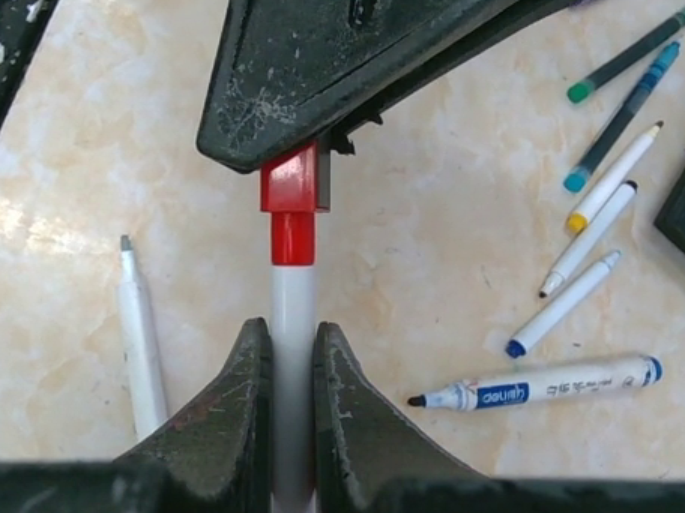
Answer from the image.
Please identify which of the spot at pixel (30, 32) and the spot at pixel (555, 311) is nearest the camera.
[a] the spot at pixel (555, 311)
[b] the spot at pixel (30, 32)
Answer: b
Please identify which of the spot at pixel (3, 84) and the spot at pixel (224, 158) is nearest the camera.
[a] the spot at pixel (3, 84)
[b] the spot at pixel (224, 158)
Answer: b
Please identify which of the spot at pixel (44, 218) and the spot at pixel (670, 368) is nearest the camera.
[a] the spot at pixel (44, 218)
[b] the spot at pixel (670, 368)
Answer: a
Less than 500 millimeters between the lens and the spot at pixel (561, 236)?
[a] No
[b] Yes
Answer: b
